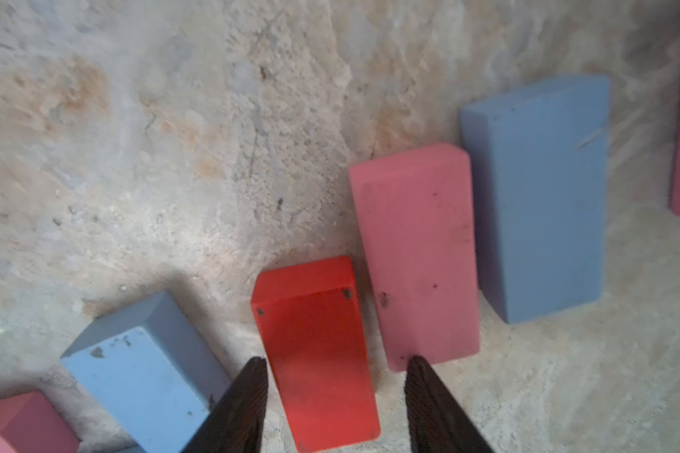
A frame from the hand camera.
What is the full left/right, up/down, forward/back move of the jaws toward the blue block at <139, 358>?
Answer:
Left by 0.057m / up by 0.007m / back by 0.002m.
What is the full left/right, up/down, forward/back move of the jaws toward the pink block at <412, 190>?
Answer:
Right by 0.019m / up by 0.054m / forward by 0.006m.
What is the full left/right, up/down, forward/back move of the jaws toward the red block at <305, 299>?
Answer:
Left by 0.008m / up by 0.027m / back by 0.001m.
